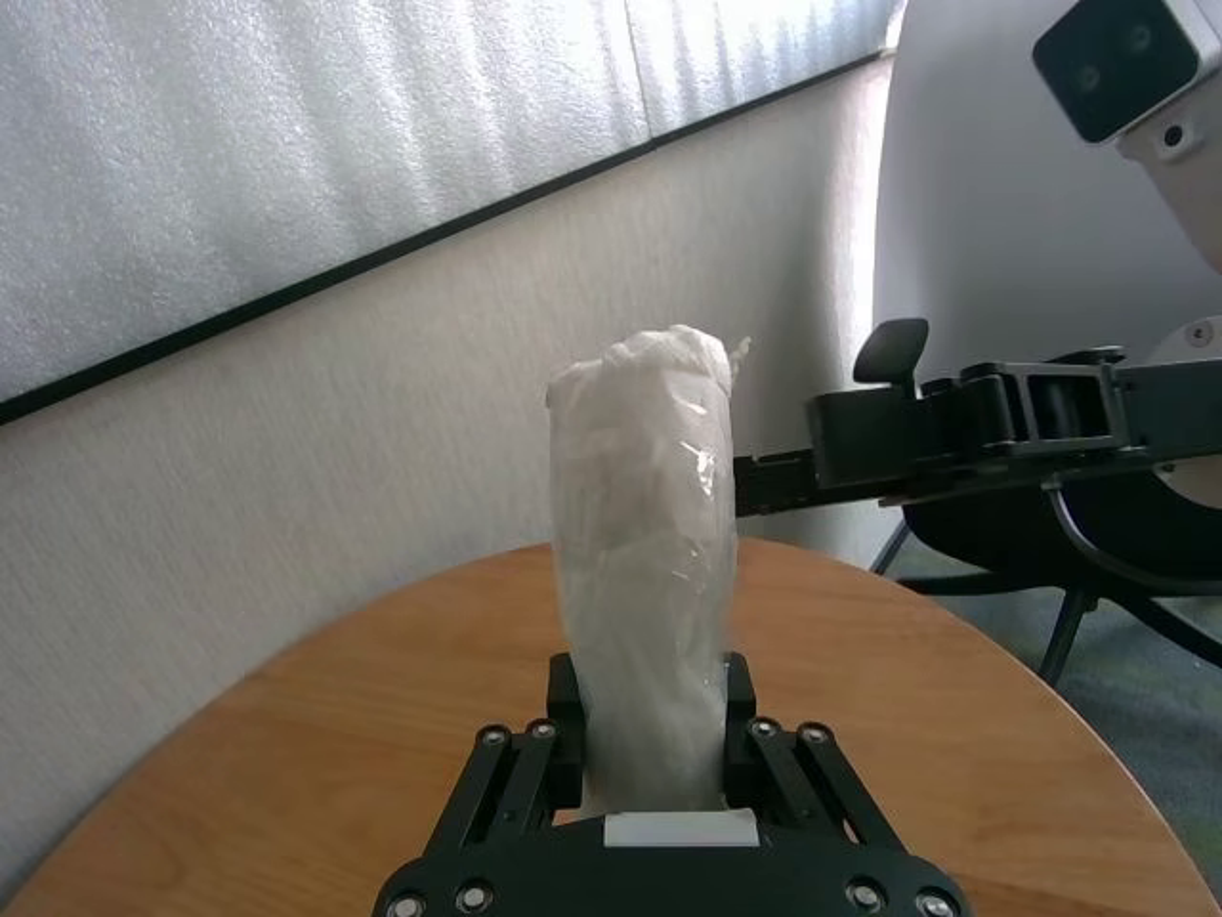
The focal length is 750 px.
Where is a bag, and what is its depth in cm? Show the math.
Pixel: (644, 554)
Opposite edges: (556, 566), (734, 574)
Size in pixels = √((734 − 556)² + (574 − 566)²) = 178 px
Real size ≈ 3.7 cm
Depth = focal length × real size / size in pixels = 750 × 3.7 / 178 = 15.6 cm
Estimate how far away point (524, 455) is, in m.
0.756
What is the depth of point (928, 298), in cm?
125.9
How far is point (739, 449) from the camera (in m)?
1.096
